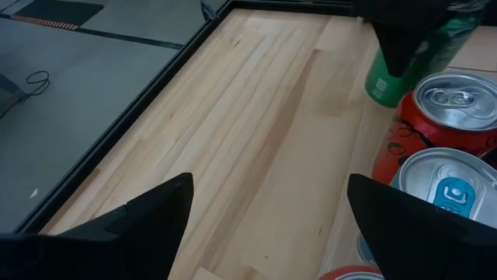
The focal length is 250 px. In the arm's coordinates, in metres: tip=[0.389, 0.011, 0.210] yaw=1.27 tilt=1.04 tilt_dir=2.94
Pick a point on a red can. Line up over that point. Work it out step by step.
Red can: pixel (446, 115)
Where the gripper would land: below the image
Error right in the image ≈ 0.113 m
Error up in the image ≈ 0.063 m
Image right, in the arm's axes = (cos(yaw), sin(yaw)) = (cos(1.27), sin(1.27)) = (0.296, 0.955)
Image up, in the arm's axes = (-sin(yaw), cos(yaw)) = (-0.955, 0.296)
Move = error right * image right + error up * image up = 0.113 * (0.296, 0.955) + 0.063 * (-0.955, 0.296) = (-0.027, 0.127) m
New position = tip + move = (0.389, 0.011) + (-0.027, 0.127) = (0.362, 0.138) m
Distance to move = sqrt((-0.027)^2 + 0.127^2) = 0.130 m
Lined up before moving (within 0.02 m)? 0.130 >= 0.02, so no
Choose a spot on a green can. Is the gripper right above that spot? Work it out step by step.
Green can: pixel (387, 88)
Where the gripper would land: below the image
Error right in the image ≈ 0.130 m
Error up in the image ≈ 0.178 m
Image right, in the arm's axes = (cos(yaw), sin(yaw)) = (cos(1.27), sin(1.27)) = (0.296, 0.955)
Image up, in the arm's axes = (-sin(yaw), cos(yaw)) = (-0.955, 0.296)
Move = error right * image right + error up * image up = 0.130 * (0.296, 0.955) + 0.178 * (-0.955, 0.296) = (-0.132, 0.177) m
New position = tip + move = (0.389, 0.011) + (-0.132, 0.177) = (0.257, 0.188) m
Distance to move = sqrt((-0.132)^2 + 0.177^2) = 0.221 m
Lined up (within 0.02 m)? 0.221 >= 0.02, so no
